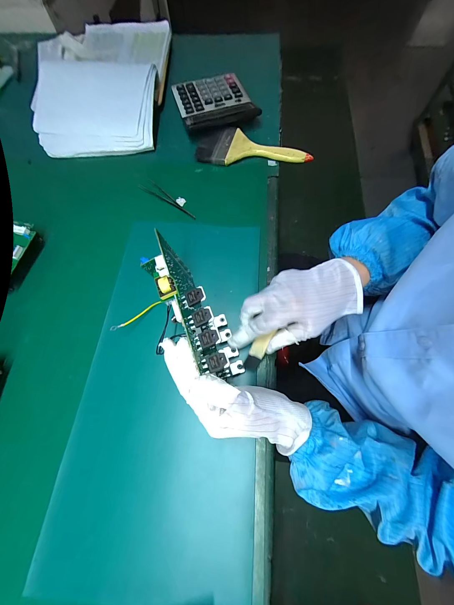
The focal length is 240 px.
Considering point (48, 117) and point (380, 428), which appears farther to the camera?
point (48, 117)

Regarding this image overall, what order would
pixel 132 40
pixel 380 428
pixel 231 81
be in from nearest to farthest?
1. pixel 380 428
2. pixel 231 81
3. pixel 132 40

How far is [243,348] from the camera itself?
12.61 inches

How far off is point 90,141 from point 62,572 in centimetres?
64.2

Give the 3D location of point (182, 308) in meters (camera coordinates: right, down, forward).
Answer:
(-0.044, 0.006, 0.242)

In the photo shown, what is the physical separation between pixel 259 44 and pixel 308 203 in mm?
1326

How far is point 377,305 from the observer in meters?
0.346

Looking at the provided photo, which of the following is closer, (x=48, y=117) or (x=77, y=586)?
(x=77, y=586)

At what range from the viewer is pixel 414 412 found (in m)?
0.233

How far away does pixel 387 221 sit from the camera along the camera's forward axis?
0.302m

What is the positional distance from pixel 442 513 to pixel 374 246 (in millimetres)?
281

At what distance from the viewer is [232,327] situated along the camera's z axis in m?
0.337

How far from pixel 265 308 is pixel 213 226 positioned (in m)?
0.188

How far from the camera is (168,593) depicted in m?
0.244

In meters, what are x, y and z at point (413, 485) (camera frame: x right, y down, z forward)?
(0.190, 0.187, 0.249)

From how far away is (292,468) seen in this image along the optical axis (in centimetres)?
26.6

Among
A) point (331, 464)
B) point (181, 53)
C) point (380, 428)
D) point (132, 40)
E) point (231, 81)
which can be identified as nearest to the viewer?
point (331, 464)

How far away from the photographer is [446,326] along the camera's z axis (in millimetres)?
197

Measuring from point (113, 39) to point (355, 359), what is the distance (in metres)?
0.905

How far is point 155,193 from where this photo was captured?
1.436 feet

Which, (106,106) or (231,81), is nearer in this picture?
(106,106)

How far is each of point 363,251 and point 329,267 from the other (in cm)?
4.5

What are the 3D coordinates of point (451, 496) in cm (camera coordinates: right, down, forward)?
(22.0, 19.0, 23.9)
